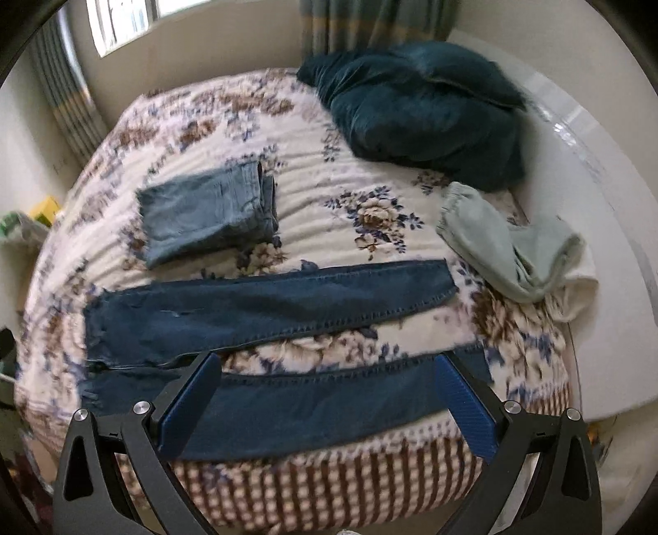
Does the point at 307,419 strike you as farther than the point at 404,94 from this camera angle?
No

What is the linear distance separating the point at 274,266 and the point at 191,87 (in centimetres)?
138.0

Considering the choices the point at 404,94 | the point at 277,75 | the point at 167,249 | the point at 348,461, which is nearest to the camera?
the point at 348,461

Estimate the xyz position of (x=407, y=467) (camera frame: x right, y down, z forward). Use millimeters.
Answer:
(152, 361, 367)

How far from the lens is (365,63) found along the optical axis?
0.63 m

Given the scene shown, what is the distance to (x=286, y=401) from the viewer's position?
0.41m

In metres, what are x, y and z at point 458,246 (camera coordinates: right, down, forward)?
(0.327, -0.079, 0.571)

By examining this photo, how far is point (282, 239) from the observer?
1.855 feet

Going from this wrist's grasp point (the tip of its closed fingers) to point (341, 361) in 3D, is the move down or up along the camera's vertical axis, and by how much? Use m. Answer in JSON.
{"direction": "down", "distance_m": 0.118}

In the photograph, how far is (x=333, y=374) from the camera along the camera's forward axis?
44.2 cm

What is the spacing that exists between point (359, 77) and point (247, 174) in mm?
533

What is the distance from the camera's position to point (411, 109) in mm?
588

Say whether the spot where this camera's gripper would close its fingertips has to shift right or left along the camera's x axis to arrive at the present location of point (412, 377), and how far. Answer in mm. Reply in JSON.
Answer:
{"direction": "right", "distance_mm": 163}

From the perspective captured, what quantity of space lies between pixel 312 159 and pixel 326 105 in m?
0.33

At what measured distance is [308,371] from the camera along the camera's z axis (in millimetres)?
442

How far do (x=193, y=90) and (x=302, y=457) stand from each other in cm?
165.3

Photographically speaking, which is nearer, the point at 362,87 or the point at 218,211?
the point at 218,211

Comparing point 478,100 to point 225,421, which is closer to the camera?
point 225,421

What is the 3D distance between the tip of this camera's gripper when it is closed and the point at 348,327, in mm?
358

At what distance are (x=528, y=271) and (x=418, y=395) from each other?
435 mm

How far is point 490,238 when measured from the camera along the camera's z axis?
524 mm

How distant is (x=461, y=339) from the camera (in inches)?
18.88

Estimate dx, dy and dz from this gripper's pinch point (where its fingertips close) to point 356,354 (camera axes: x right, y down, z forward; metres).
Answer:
(0.053, 0.107, 0.333)

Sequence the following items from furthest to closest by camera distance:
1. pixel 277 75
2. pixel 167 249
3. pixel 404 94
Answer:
pixel 277 75, pixel 404 94, pixel 167 249

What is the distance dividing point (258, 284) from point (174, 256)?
0.21 metres

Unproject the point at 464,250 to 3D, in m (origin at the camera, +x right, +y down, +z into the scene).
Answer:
(0.339, -0.068, 0.561)

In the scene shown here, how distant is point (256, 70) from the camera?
113.9cm
